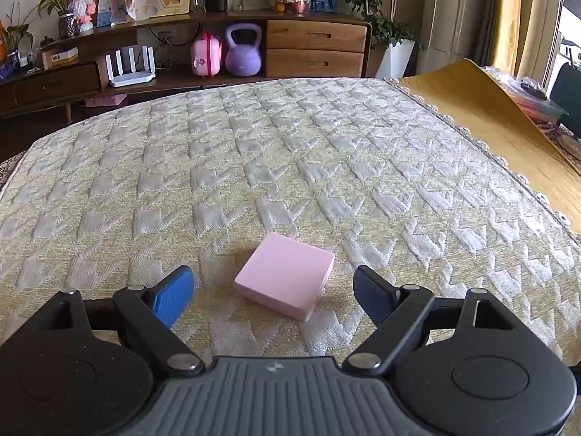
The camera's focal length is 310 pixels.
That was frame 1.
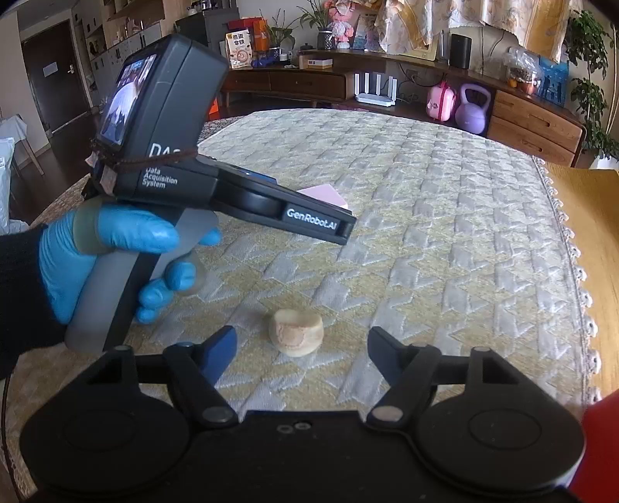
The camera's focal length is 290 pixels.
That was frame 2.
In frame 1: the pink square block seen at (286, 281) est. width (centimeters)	4
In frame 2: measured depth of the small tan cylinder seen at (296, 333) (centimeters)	15
